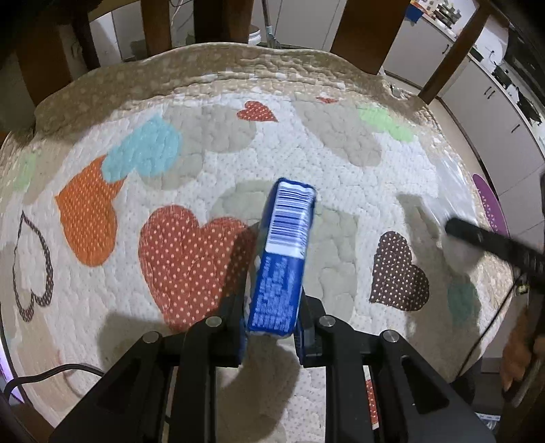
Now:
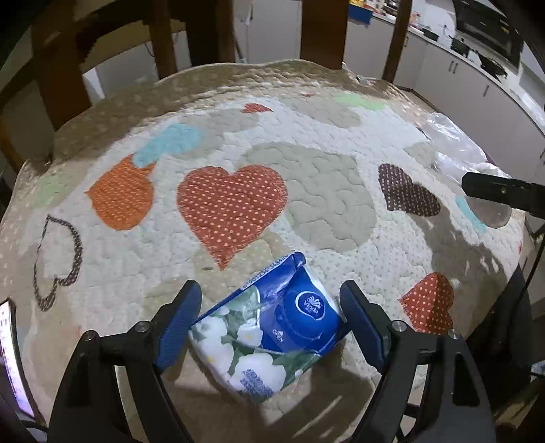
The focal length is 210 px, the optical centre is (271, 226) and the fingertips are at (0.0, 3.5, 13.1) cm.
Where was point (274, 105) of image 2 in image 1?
[282, 109]
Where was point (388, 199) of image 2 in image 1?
[375, 287]
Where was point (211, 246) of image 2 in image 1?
[169, 319]
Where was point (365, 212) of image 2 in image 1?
[343, 304]
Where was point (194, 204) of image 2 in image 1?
[156, 261]
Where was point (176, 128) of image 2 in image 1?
[156, 125]
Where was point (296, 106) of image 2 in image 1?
[309, 117]
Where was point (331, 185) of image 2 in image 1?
[317, 261]
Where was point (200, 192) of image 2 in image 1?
[163, 245]
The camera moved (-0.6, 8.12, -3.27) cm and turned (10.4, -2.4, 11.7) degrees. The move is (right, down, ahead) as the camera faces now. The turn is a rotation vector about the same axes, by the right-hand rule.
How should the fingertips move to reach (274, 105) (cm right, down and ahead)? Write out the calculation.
In image 1: (282, 109)
Lens distortion: too large to triangulate
Estimated depth ≈ 26.3 cm
Right of the camera ≈ 0.4 cm
Down from the camera ≈ -17.3 cm
From the fingertips = (right, down, depth) − fingertips = (0.4, -17.3, 26.3) − (0.0, 3.5, 13.1) = (0.4, -20.8, 13.2) cm
Would closing now pinch that exact spot? no
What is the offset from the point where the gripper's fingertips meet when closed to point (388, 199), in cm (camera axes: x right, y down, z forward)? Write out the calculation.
In image 1: (375, 287)
Lens distortion: too large to triangulate
Estimated depth ≈ 16.9 cm
Right of the camera ≈ 10.7 cm
Down from the camera ≈ -2.5 cm
From the fingertips = (right, down, depth) − fingertips = (10.7, -2.5, 16.9) − (0.0, 3.5, 13.1) = (10.7, -6.0, 3.8) cm
Would closing now pinch that exact spot? no
